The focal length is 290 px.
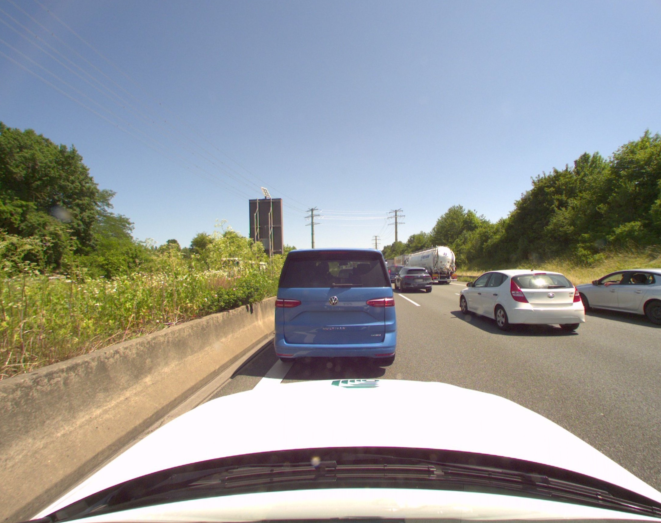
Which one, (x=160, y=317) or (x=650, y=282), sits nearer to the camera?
(x=160, y=317)

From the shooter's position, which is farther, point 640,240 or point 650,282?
point 640,240

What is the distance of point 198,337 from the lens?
4.45m

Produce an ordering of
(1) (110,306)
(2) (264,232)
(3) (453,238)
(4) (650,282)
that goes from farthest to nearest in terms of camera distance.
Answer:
(3) (453,238), (2) (264,232), (4) (650,282), (1) (110,306)

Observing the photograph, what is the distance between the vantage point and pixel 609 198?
1022 inches

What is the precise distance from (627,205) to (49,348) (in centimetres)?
3423

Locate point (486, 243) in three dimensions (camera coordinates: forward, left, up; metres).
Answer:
(42.03, -23.24, 2.67)

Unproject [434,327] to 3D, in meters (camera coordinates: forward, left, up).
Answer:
(7.39, -2.73, -1.68)

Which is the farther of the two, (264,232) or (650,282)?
(264,232)

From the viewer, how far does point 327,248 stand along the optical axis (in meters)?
4.96

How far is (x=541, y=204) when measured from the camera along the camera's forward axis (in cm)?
3148

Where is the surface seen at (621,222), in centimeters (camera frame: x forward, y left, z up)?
(2253, -2399, 313)

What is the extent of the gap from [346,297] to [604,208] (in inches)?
1229

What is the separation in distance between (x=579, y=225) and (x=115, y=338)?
36.1 meters

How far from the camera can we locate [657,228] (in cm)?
2093

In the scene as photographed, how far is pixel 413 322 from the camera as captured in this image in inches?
321

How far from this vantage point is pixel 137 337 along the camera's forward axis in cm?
358

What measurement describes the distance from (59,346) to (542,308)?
7.88m

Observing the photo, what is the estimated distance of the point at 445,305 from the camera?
38.6 ft

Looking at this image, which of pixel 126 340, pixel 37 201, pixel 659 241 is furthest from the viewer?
pixel 37 201

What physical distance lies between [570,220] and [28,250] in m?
36.9

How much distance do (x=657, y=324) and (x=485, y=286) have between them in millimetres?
4241

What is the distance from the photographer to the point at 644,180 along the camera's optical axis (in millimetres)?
22236
